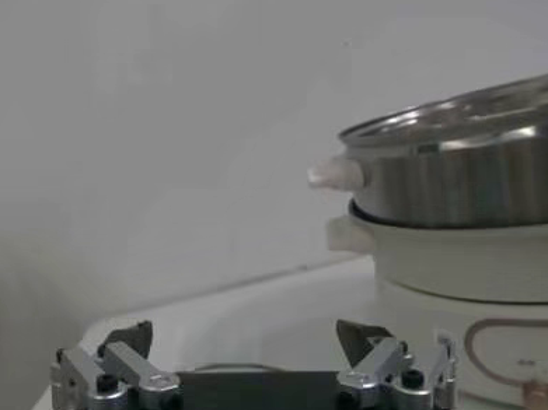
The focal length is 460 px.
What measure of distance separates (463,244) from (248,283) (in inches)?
17.85

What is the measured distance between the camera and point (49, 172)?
27.85 inches

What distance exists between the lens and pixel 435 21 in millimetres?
697

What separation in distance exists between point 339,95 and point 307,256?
255mm

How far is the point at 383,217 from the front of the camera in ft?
1.307

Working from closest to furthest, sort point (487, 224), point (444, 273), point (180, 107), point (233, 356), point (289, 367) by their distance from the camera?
1. point (487, 224)
2. point (444, 273)
3. point (289, 367)
4. point (233, 356)
5. point (180, 107)

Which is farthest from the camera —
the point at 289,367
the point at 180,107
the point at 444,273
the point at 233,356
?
the point at 180,107

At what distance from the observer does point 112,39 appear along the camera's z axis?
67.9cm

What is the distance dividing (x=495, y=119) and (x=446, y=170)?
4.4cm

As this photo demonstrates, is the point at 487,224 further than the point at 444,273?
No

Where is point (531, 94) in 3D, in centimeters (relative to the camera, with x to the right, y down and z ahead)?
(27.5, -11.8, 53.1)

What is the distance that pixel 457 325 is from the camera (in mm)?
358

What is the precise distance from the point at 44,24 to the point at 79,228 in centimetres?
32.0

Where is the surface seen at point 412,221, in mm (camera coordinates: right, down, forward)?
(106, 13, 369)

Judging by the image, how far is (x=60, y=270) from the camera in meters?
0.736

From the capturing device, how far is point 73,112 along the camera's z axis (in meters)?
0.694

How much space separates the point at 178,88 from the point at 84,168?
19.7 centimetres

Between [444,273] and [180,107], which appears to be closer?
[444,273]

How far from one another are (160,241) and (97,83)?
266mm

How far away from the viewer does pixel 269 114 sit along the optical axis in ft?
2.330

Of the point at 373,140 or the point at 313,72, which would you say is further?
the point at 313,72

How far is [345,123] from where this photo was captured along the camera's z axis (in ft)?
2.358

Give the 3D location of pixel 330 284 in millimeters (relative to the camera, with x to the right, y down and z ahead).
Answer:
(79, 116, 675)
